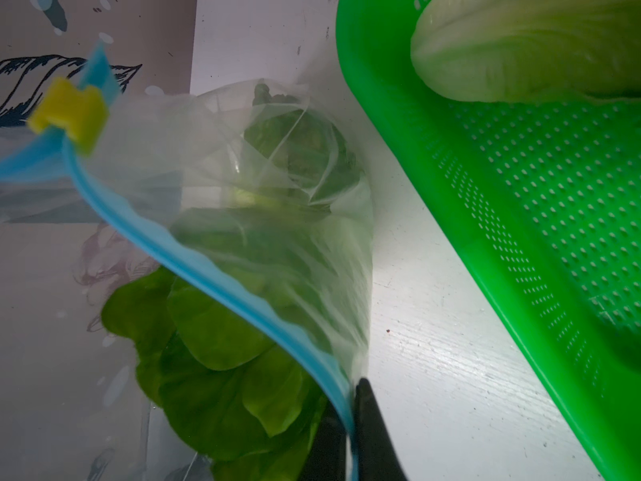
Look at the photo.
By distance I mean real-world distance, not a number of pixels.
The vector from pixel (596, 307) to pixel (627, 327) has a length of 21 millimetres.
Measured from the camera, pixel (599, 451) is 127 millimetres away.
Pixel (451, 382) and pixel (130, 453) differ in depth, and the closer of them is pixel (451, 382).
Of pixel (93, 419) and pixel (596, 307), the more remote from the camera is pixel (93, 419).
